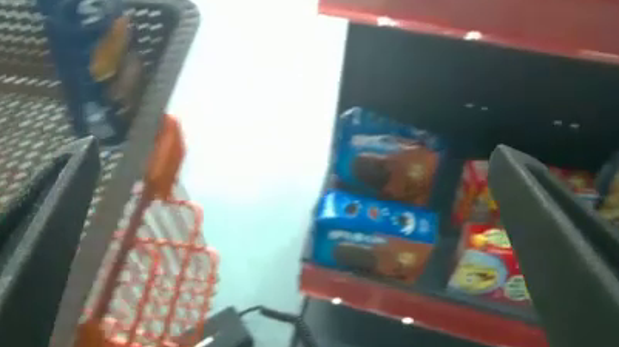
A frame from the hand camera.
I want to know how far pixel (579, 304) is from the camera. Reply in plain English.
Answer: It's 97 millimeters away.
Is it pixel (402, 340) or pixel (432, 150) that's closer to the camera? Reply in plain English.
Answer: It's pixel (432, 150).
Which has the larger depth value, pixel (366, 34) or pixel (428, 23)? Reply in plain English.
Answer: Farther: pixel (366, 34)
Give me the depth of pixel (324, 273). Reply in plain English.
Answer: Roughly 645 millimeters from the viewpoint.
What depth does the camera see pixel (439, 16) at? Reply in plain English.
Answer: Close to 340 millimeters.
